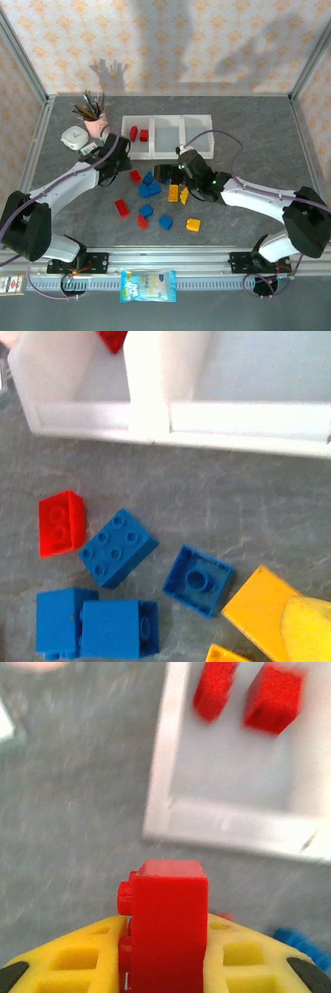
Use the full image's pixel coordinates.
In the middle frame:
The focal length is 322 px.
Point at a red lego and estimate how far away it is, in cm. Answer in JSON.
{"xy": [61, 522], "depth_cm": 25.0}
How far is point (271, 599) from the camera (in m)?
0.16
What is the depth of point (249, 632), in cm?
15.6
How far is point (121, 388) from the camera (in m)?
0.29
